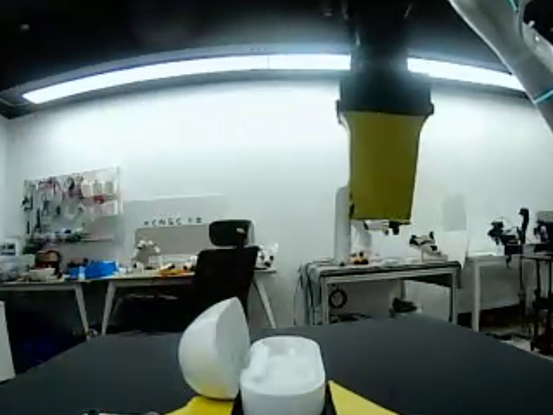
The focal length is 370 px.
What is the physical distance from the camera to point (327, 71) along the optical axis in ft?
10.913

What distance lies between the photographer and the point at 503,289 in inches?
120.91

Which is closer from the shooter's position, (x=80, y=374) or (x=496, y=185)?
(x=80, y=374)

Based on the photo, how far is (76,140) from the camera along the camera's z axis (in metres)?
3.207

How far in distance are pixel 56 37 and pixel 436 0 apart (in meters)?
3.680

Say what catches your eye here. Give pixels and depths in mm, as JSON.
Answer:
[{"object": "case", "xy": [282, 400], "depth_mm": 86}]

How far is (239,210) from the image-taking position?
309.9 centimetres

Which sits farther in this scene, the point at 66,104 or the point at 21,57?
the point at 66,104

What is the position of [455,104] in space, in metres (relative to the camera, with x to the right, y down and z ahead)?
(1.776, -1.081, 3.268)

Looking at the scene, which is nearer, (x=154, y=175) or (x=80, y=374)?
(x=80, y=374)

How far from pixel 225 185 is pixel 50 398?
9.366ft

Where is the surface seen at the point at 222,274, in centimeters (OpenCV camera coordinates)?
(-30.6, 36.8, 200.0)

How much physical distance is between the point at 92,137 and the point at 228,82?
142.5 cm

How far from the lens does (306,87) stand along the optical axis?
3301mm

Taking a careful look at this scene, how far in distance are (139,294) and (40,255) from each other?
1245 millimetres

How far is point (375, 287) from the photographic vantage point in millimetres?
3043

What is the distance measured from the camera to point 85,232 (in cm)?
304.4

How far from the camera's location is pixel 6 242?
2905 millimetres
